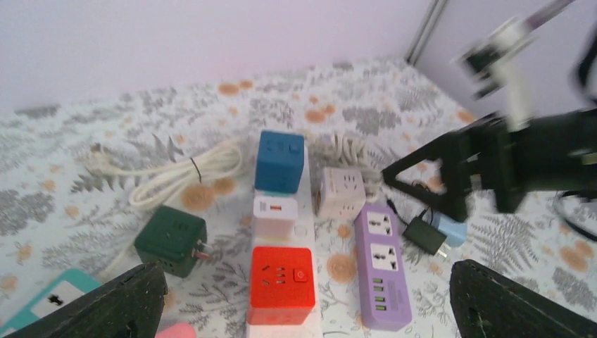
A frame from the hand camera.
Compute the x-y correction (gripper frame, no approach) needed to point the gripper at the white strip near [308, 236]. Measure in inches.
0.2 right, then 6.7 down
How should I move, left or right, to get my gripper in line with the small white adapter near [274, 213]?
left
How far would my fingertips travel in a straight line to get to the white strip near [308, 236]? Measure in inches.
11.7
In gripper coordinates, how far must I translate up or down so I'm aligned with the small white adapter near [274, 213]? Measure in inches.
4.7 down
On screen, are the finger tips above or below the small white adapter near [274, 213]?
below
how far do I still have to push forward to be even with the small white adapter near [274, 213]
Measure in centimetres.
21.6
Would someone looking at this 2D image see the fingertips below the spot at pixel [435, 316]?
no
